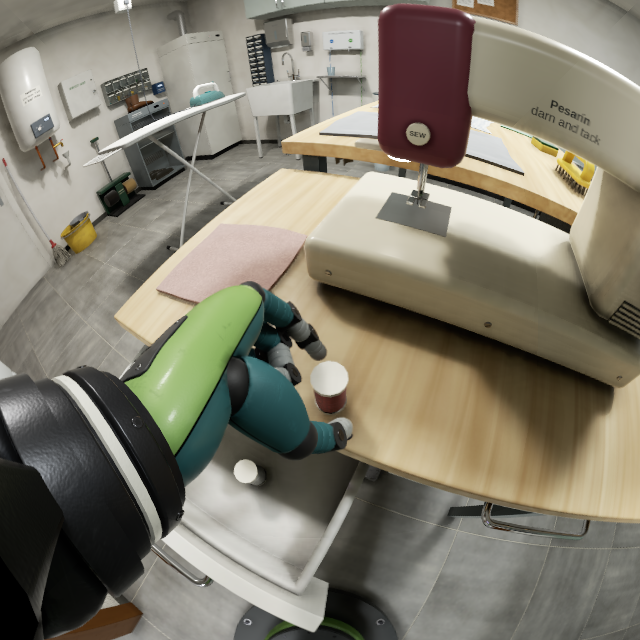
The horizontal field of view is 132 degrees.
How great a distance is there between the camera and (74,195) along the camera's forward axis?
6.310 ft

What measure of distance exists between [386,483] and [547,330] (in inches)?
33.52

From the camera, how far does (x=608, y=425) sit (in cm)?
16.3

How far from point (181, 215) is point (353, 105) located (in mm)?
2121

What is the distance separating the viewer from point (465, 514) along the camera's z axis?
0.606m

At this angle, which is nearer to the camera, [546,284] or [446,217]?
[546,284]

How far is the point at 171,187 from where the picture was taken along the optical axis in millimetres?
2558

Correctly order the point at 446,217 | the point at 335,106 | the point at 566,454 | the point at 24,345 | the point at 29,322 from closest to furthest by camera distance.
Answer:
the point at 566,454, the point at 446,217, the point at 24,345, the point at 29,322, the point at 335,106

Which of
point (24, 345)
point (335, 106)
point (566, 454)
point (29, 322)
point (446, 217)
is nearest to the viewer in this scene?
point (566, 454)

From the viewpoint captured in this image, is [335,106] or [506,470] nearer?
[506,470]

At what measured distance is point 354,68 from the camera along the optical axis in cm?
200.8

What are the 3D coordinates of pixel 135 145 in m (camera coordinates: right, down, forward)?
(-1.987, -1.879, 2.110)

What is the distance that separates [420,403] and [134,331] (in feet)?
1.037

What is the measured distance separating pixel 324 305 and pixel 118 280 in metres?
1.986

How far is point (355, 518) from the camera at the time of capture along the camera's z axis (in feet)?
2.501

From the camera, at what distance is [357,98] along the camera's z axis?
2.280 m

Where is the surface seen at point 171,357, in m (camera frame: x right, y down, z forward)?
(-0.048, 0.012, 0.081)

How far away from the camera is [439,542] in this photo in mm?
670

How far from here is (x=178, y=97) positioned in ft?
7.613

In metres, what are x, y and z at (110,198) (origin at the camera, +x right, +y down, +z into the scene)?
(-2.255, -1.308, 2.193)

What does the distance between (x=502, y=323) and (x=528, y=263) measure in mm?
78

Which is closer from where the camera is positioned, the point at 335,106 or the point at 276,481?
the point at 276,481
